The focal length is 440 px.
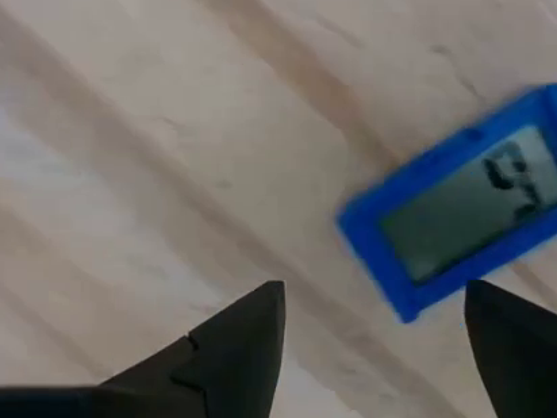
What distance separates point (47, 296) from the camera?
142 millimetres

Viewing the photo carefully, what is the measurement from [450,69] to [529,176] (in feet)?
0.111

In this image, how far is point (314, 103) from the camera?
11.6 centimetres

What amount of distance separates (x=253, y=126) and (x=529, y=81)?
0.073 meters

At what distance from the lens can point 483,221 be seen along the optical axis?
108 millimetres

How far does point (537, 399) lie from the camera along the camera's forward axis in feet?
0.224

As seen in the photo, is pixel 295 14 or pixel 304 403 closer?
pixel 295 14

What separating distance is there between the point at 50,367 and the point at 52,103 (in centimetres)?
8.4

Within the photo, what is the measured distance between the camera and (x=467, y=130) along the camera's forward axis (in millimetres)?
109

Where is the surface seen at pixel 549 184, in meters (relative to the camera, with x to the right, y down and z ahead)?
(0.069, -0.006, 0.103)

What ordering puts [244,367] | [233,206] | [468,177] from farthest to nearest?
1. [233,206]
2. [468,177]
3. [244,367]

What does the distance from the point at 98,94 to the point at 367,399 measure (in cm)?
12.0

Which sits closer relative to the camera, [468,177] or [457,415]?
[468,177]

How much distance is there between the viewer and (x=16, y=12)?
122 mm

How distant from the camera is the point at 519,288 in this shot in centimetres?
11.9

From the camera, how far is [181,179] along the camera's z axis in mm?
126

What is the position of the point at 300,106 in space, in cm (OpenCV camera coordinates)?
(0.6, -2.7, 11.7)

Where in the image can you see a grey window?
[479, 200]
